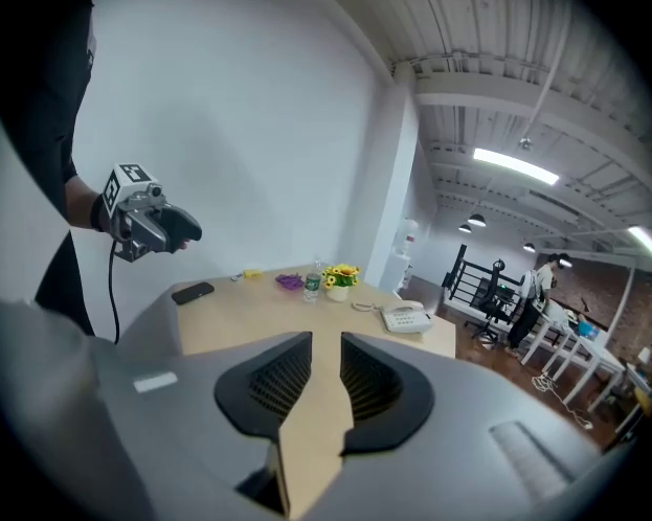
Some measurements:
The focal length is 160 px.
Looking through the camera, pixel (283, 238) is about 92.3 centimetres away.
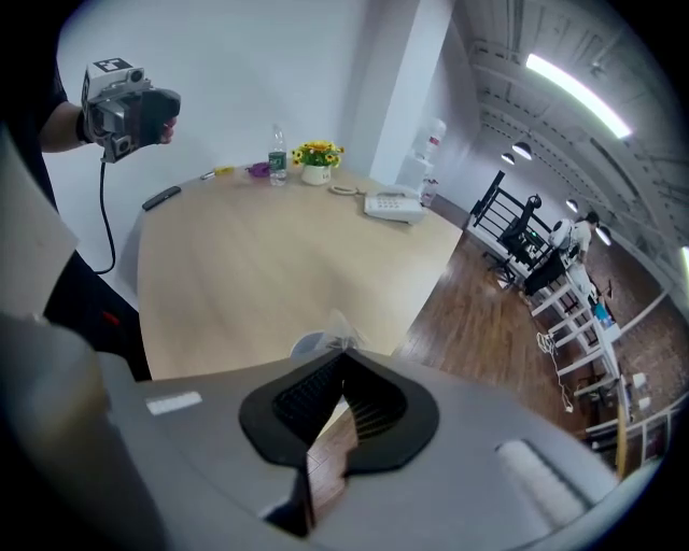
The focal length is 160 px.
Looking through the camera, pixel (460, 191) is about 372.4 centimetres away.
